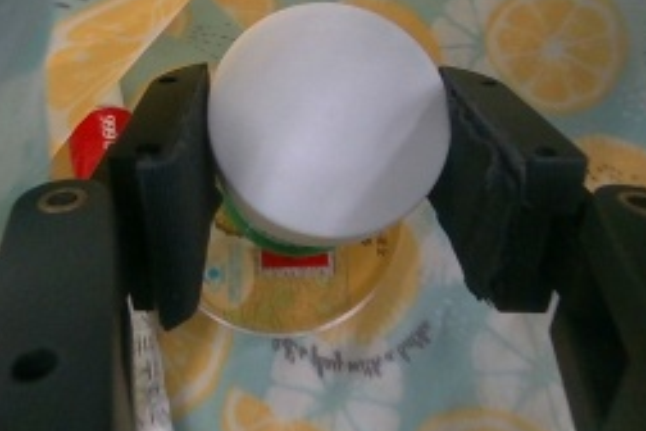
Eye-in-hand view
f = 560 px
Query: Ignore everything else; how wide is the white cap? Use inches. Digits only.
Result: 1.5
